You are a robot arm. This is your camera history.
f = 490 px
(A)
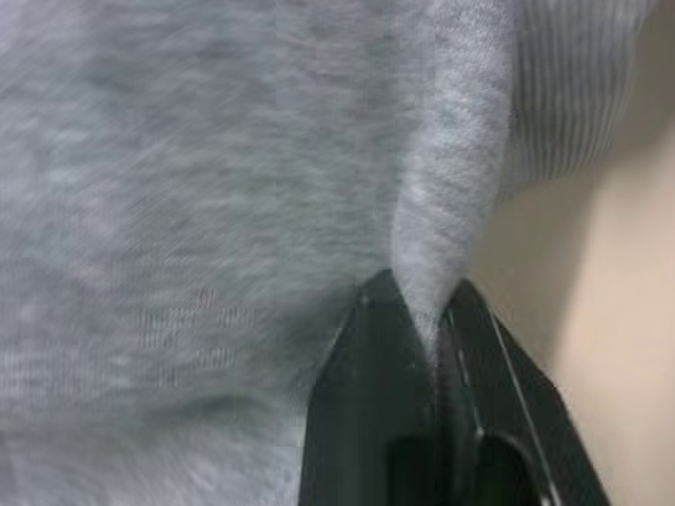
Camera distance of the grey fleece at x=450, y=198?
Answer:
77 mm
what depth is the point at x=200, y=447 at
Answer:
86 mm
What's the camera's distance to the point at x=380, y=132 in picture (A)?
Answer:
83 mm
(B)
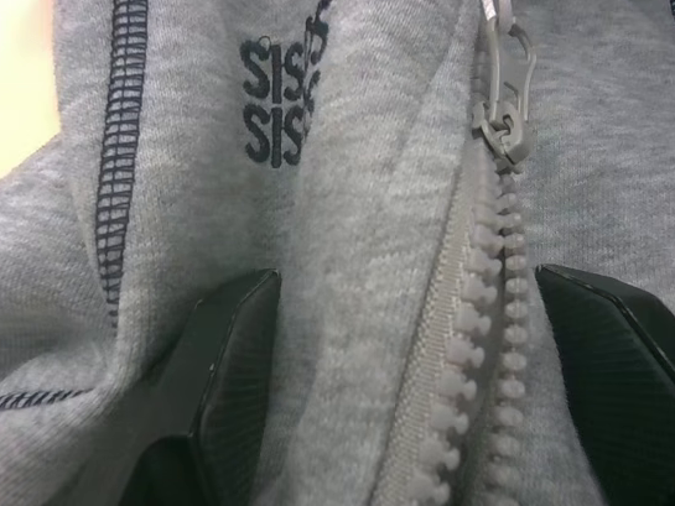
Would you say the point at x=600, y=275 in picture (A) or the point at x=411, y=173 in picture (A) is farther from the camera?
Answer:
The point at x=600, y=275 in picture (A)
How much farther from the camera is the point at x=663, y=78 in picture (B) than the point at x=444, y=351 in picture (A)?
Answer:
50 mm
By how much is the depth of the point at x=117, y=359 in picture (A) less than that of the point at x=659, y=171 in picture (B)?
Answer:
29 mm
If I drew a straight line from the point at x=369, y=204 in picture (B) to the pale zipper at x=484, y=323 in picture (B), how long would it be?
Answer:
26 mm
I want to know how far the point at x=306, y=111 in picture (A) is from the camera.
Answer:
81 mm
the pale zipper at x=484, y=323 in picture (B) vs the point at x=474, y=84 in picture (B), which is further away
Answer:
The point at x=474, y=84 in picture (B)
